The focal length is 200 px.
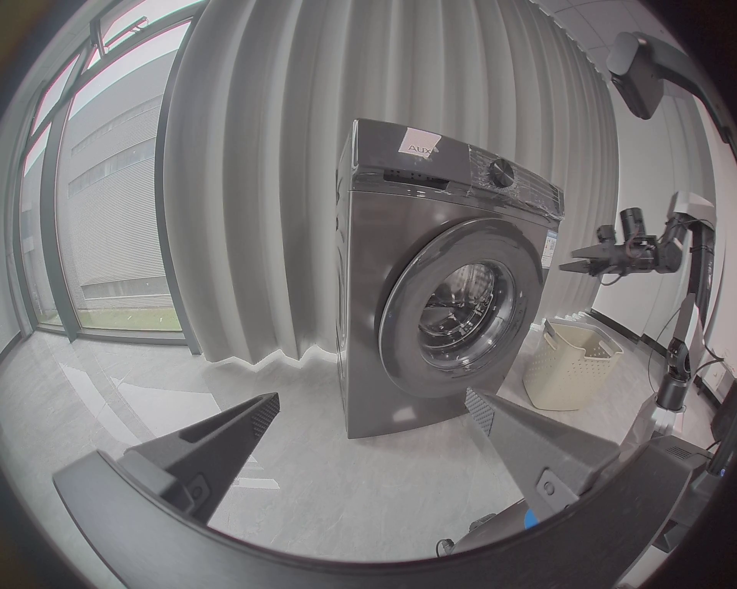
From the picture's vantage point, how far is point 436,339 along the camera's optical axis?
0.565m

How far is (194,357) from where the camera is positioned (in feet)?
2.707

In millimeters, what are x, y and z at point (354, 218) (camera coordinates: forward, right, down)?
(310, -21, -122)

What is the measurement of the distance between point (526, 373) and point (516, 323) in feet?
1.754

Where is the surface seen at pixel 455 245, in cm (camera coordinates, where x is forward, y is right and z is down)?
(36.0, 17.1, -9.3)

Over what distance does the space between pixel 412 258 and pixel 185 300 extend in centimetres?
89.6

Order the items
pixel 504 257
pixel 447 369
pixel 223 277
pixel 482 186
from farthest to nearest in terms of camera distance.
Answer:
pixel 223 277
pixel 447 369
pixel 504 257
pixel 482 186

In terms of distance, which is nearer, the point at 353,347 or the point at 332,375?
the point at 353,347

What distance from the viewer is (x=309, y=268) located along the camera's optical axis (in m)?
0.801

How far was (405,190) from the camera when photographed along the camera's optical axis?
30.5 cm

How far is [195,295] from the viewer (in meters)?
0.672

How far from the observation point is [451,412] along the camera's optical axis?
0.622 metres

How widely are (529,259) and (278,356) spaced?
1.096 metres

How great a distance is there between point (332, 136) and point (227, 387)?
1077 millimetres

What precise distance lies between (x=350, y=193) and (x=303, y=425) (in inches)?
28.86

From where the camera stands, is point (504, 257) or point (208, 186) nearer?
point (504, 257)

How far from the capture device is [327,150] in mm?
596

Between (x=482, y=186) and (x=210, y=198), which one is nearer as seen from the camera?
(x=482, y=186)

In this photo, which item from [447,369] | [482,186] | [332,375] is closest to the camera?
[482,186]

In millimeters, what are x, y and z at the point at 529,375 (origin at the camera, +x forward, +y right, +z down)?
(741, 772, 387)

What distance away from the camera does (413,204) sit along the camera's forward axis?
317 millimetres

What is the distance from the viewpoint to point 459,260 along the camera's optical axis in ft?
1.250

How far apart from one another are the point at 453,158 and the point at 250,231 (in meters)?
0.694
